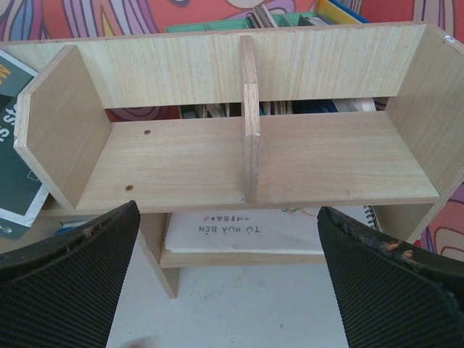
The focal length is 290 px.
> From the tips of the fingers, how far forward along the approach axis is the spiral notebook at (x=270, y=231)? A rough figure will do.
Something like 11 centimeters.
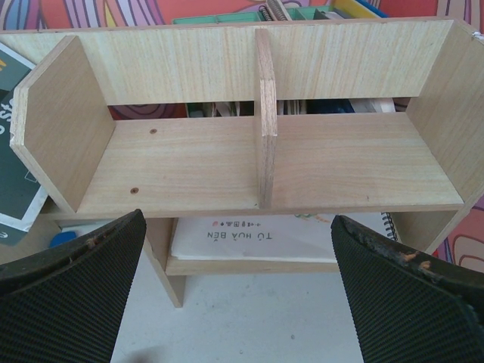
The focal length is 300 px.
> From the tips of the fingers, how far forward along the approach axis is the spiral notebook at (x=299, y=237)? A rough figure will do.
Something like 11 centimeters.
